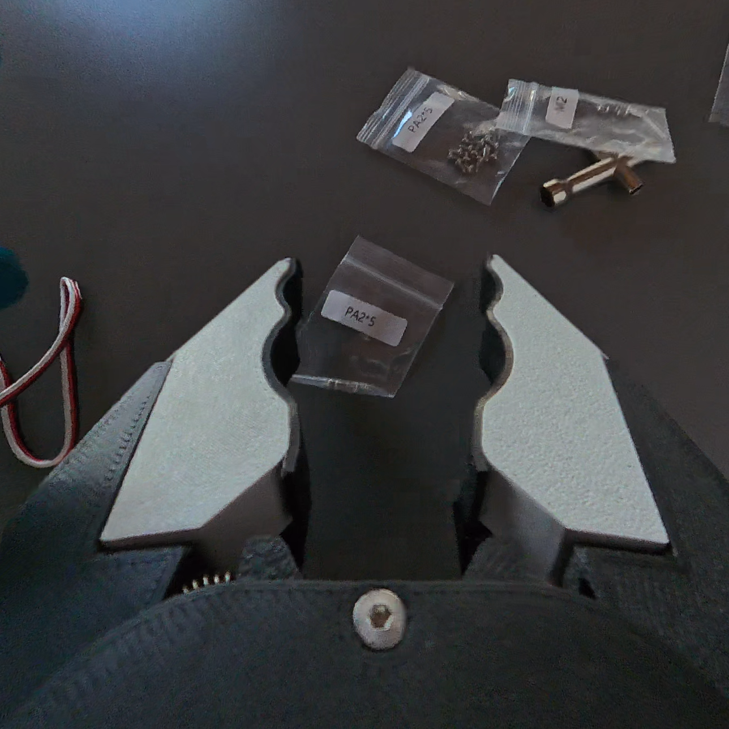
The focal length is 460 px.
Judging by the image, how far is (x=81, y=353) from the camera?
0.547ft

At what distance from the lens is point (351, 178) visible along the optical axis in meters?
0.168

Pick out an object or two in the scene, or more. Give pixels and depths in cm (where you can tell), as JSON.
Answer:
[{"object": "white label", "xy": [371, 319], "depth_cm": 15.7}, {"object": "metal cross wrench", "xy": [592, 178], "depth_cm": 15.1}, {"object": "red-white wire", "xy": [9, 393]}, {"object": "dark table", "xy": [203, 140], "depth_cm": 17.8}]

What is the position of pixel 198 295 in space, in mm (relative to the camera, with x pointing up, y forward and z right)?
(26, 166, -59)

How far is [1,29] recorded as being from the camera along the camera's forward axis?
20.0 centimetres

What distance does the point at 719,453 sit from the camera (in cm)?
13.8

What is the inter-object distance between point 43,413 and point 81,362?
0.019 meters

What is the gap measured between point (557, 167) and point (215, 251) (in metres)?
0.133

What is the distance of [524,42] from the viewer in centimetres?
17.1

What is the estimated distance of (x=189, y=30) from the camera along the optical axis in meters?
0.190

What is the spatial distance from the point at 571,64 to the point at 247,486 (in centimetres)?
19.8

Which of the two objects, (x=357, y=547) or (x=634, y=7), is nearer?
(x=357, y=547)

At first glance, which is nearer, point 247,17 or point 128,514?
point 128,514

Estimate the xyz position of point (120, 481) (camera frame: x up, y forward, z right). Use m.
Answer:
(-0.017, 0.075, -0.036)

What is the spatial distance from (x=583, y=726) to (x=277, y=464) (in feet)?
0.158

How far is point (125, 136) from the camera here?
7.18 inches

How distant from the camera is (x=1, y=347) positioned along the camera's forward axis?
0.555ft
